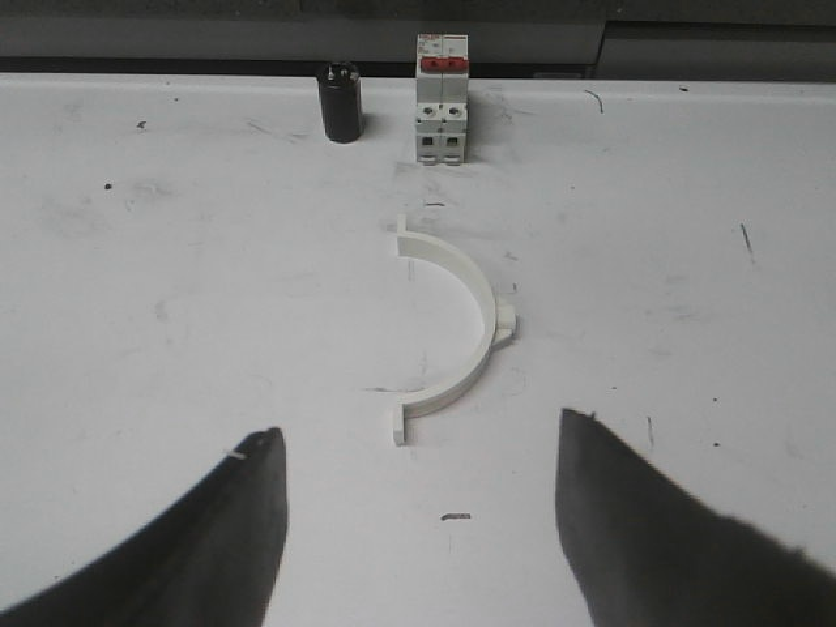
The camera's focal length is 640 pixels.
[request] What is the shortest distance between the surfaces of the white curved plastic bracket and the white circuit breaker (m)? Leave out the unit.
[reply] 0.069
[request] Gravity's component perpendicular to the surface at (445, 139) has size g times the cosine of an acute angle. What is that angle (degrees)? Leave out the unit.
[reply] 87
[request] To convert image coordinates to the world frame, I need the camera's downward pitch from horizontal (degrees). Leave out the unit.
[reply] 58
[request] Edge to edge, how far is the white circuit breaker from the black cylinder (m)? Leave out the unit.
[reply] 0.041
